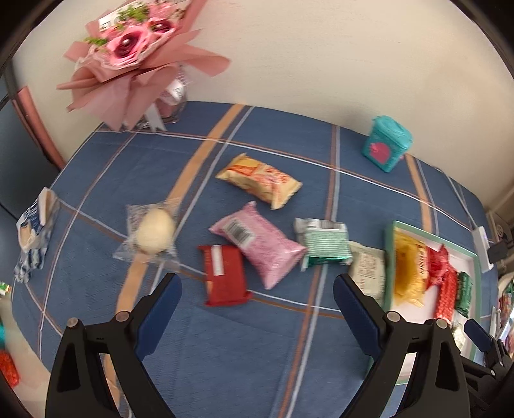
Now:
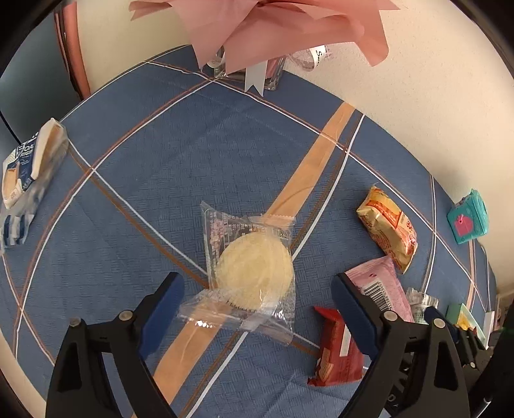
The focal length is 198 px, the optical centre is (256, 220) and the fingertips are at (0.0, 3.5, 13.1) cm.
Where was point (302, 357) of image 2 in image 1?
[197, 285]
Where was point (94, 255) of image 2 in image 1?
[84, 253]
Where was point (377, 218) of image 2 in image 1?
[234, 176]
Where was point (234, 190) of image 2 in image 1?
[148, 195]
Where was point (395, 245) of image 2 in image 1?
[260, 189]
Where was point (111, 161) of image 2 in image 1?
[85, 203]
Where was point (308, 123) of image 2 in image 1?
[196, 135]
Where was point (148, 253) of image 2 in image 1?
[109, 241]
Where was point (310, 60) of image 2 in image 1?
[174, 96]
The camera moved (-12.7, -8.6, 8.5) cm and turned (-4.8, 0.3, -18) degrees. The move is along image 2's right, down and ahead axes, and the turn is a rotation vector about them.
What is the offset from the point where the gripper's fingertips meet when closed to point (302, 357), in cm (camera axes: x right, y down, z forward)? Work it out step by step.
Same point in image 1: (197, 285)
Lens distortion: too large to triangulate
Depth ≈ 13.9 cm
Right of the camera ≈ 4.1 cm
Down from the camera ≈ 11.9 cm
Offset = (right, down, depth) - fingertips = (4.1, 11.9, 13.9) - (0.0, 3.5, 13.1) = (4.1, 8.4, 0.8) cm
Would the fingertips close on that exact spot? no
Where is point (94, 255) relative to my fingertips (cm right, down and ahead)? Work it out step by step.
Same point in image 1: (84, 253)
Lens distortion: too large to triangulate
Depth ≈ 13.6 cm
Right of the camera ≈ -15.0 cm
Down from the camera ≈ 3.2 cm
Offset = (right, down, depth) - fingertips = (-15.0, 3.2, 13.6) - (0.0, 3.5, 13.1) = (-15.0, -0.3, 0.5) cm
Would the fingertips close on that exact spot? no
